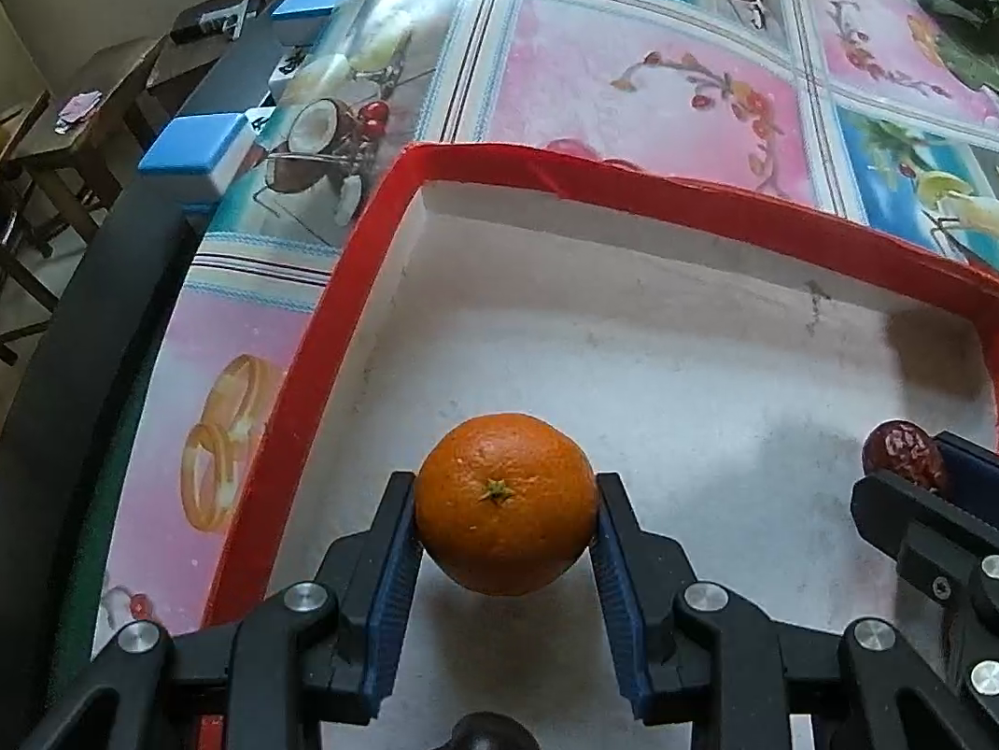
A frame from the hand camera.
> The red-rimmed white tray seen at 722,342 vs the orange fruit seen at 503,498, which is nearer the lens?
the orange fruit
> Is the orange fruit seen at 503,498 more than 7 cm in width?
no
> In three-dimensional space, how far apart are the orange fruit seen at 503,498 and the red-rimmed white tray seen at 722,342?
about 8.9 cm
